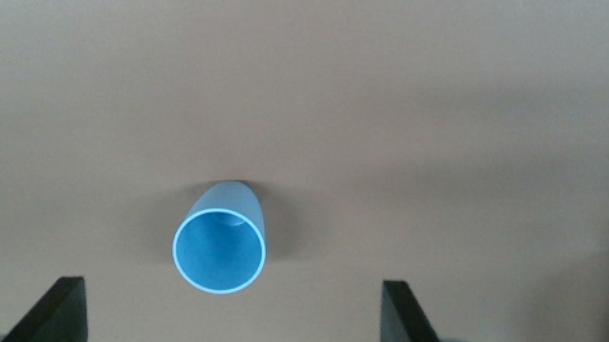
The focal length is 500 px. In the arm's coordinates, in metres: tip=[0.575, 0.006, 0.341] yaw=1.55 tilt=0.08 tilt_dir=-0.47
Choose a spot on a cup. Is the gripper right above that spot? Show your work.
Cup: pixel (220, 250)
Going straight down, the gripper lands at: (268, 105)
Offset right in the image ~ -0.046 m
Offset up in the image ~ -0.134 m
Image right, in the arm's axes = (cos(yaw), sin(yaw)) = (cos(1.55), sin(1.55)) = (0.021, 1.000)
Image up, in the arm's axes = (-sin(yaw), cos(yaw)) = (-1.000, 0.021)
Move = offset right * image right + offset up * image up = -0.046 * (0.021, 1.000) + (-0.134) * (-1.000, 0.021) = (0.133, -0.049) m
New position = tip + move = (0.575, 0.006) + (0.133, -0.049) = (0.708, -0.043) m
Length of the move = sqrt(0.133**2 + (-0.049)**2) = 0.142 m
Lined up (within 0.02 m)? 0.142 >= 0.02, so no
